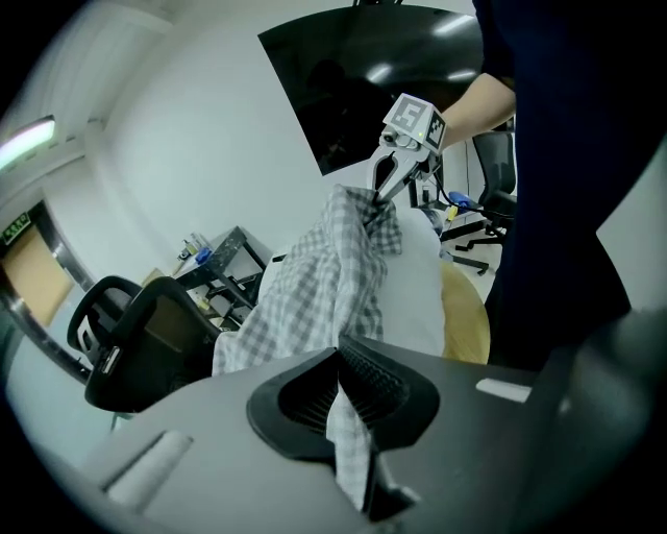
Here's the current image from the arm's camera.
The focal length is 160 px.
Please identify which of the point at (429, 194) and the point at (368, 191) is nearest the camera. the point at (368, 191)
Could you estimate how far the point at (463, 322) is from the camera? approximately 29.6 cm
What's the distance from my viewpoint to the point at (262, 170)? approximately 97.2 cm
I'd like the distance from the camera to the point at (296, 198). approximately 113.0 cm
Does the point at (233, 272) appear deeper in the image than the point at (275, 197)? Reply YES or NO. YES
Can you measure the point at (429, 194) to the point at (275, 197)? approximately 105.3 cm
